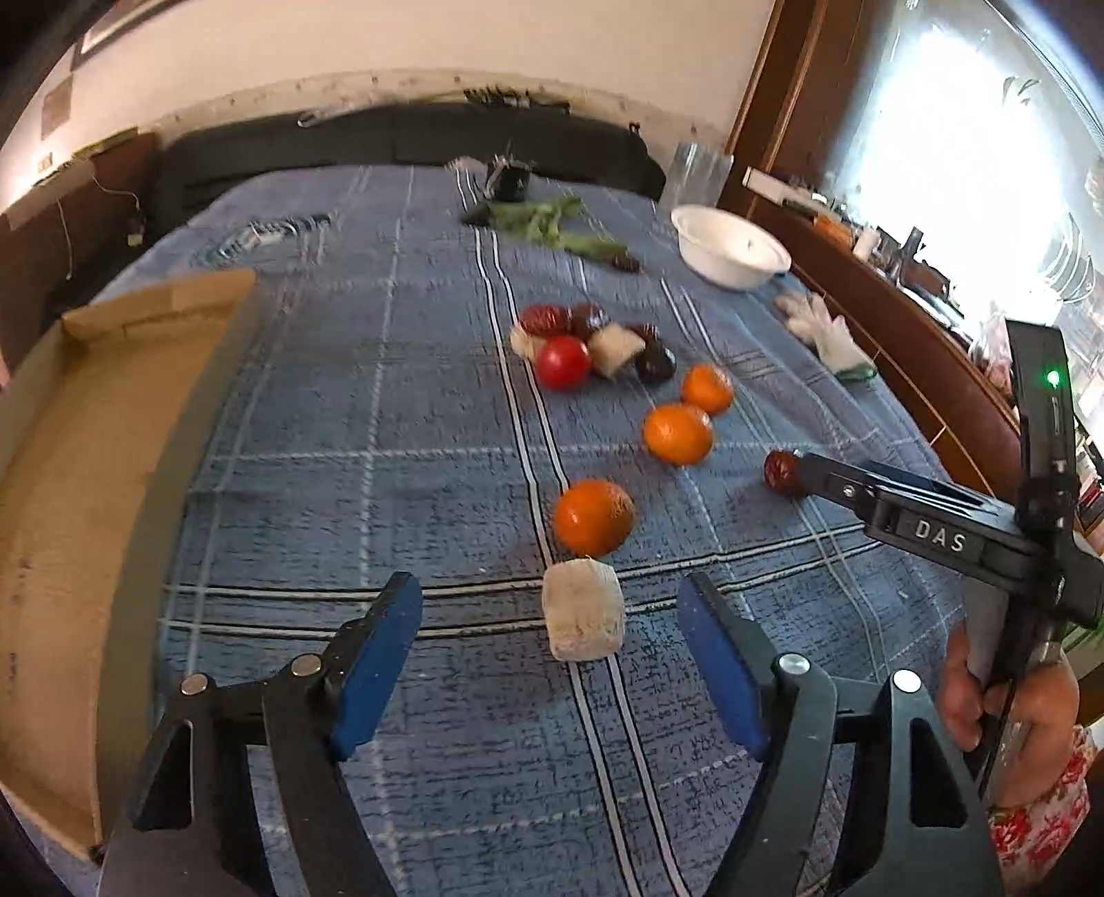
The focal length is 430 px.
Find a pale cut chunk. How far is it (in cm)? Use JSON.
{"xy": [584, 611], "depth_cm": 12.8}
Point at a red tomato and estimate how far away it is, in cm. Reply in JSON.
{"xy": [564, 363], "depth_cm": 21.7}
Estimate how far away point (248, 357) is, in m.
0.198
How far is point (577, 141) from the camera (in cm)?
104.9
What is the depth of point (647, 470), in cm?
20.7
